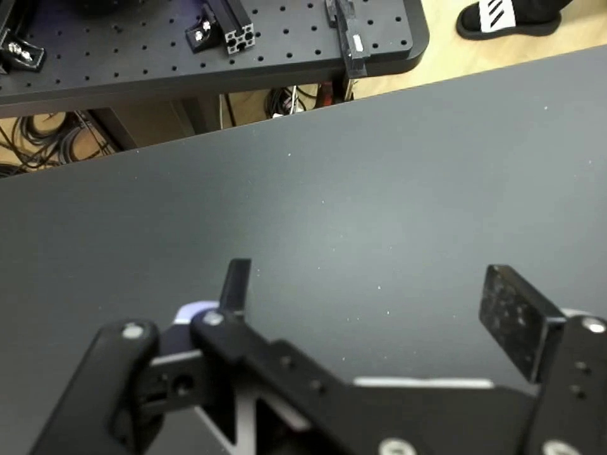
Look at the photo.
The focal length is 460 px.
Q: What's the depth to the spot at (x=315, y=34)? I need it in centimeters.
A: approximately 48.8 cm
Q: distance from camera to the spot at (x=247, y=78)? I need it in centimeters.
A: approximately 48.7 cm
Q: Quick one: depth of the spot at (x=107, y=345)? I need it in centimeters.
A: approximately 10.2 cm
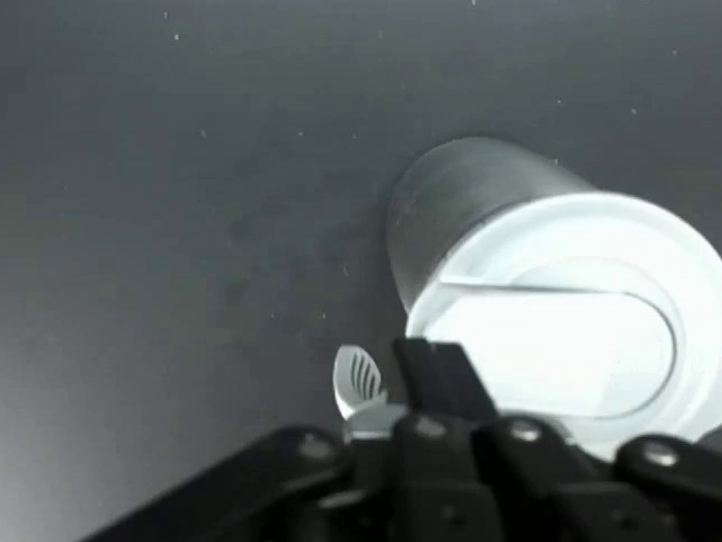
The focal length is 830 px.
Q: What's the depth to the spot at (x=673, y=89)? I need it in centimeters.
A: approximately 45.3 cm
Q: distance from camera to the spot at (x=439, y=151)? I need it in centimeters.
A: approximately 44.5 cm
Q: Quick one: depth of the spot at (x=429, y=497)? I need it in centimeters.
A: approximately 10.3 cm
